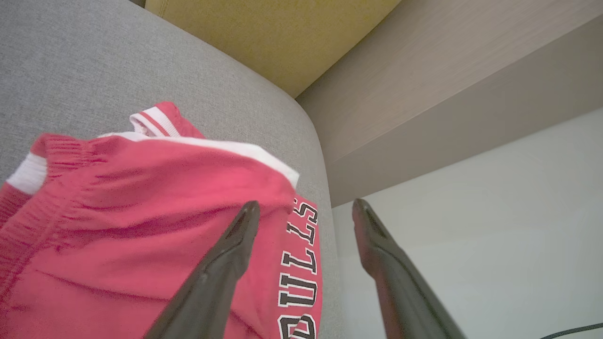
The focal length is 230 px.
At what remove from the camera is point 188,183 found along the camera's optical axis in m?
0.169

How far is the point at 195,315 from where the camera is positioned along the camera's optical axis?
0.059 metres

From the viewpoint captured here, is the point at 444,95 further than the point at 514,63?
Yes

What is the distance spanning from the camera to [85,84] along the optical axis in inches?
6.93

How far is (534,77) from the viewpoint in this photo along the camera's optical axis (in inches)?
10.51

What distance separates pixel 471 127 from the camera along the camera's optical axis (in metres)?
0.350

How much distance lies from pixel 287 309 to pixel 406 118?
0.988 feet

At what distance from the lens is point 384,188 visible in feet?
1.810

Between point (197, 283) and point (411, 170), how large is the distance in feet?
1.594

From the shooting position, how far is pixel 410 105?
0.340 m

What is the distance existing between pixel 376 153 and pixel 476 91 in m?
0.162

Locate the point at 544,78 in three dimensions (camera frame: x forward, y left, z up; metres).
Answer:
(0.266, -0.294, 0.134)

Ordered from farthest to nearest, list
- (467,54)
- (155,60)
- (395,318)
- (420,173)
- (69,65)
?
(420,173) → (467,54) → (155,60) → (69,65) → (395,318)

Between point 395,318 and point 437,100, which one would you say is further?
point 437,100

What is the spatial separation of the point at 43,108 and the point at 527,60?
0.454m

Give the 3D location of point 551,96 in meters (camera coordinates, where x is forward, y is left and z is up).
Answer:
(0.291, -0.331, 0.122)

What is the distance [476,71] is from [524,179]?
8.35 inches

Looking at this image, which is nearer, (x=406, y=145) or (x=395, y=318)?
(x=395, y=318)

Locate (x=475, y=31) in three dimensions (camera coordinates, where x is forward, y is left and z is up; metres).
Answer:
(0.288, -0.223, 0.202)

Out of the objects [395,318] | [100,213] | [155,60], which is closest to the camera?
[395,318]

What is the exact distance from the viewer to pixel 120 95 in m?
0.192

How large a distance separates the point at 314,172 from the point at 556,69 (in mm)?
321

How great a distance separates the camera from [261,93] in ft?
1.148
